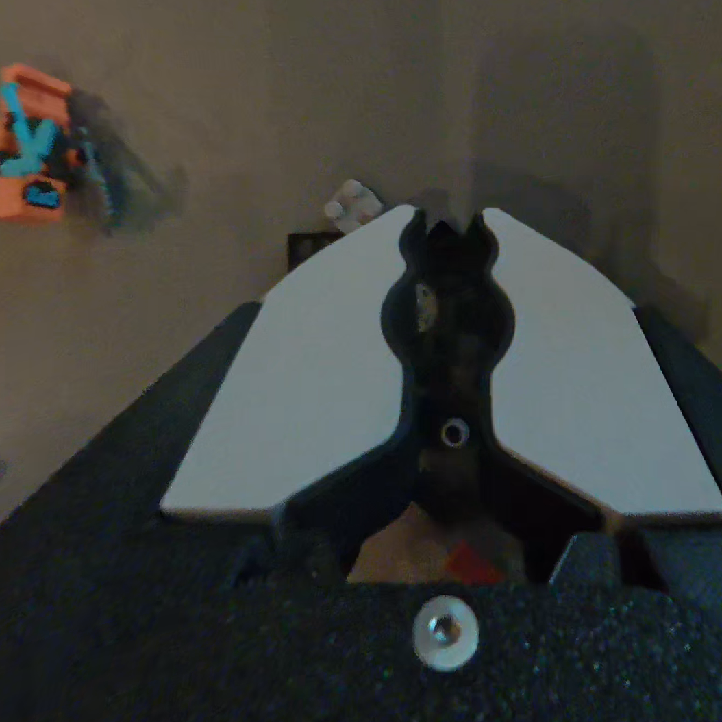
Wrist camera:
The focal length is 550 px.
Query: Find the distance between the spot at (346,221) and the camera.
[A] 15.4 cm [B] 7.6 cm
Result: [A] 15.4 cm
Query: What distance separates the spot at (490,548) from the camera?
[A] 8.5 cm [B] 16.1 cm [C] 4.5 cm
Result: [B] 16.1 cm
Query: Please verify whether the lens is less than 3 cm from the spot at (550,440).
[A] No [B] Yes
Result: [A] No
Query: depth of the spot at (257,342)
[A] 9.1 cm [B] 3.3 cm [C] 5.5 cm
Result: [A] 9.1 cm
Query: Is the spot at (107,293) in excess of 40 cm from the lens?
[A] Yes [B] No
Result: [B] No
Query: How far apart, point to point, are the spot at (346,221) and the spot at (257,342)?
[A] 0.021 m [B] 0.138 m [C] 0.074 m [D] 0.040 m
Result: [C] 0.074 m
